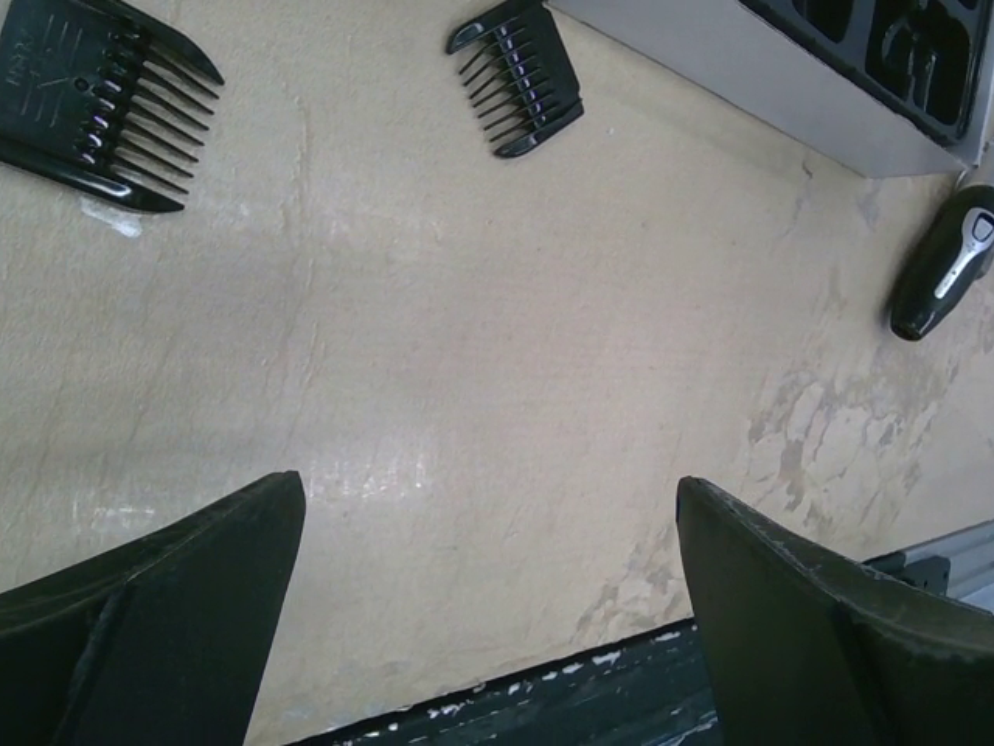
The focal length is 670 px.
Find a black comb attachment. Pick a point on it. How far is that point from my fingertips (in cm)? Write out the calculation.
Where the fingertips would meet: pixel (486, 488), depth ≈ 14.8 cm
Black comb attachment: pixel (519, 76), depth ≈ 24.2 cm
Ahead = object depth − fingertip depth = 24.2 − 14.8 = 9.4 cm
Right of the fingertips ≈ 0.7 cm
Down from the fingertips ≈ -13.4 cm
Distance = √(ahead² + right² + down²) = √(9.4² + 0.7² + (-13.4)²) = 16.4 cm
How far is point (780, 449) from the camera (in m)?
0.40
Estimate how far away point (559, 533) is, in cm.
30.2
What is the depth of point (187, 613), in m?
0.09
